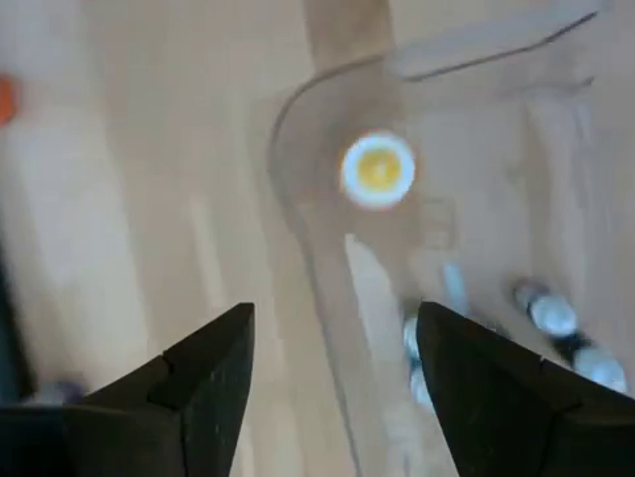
The fingertips will meet the yellow-orange food coloring bottle near (377, 171) after a gripper-frame move of 2 centimetres to the right, 3 centimetres up and 5 centimetres forward.
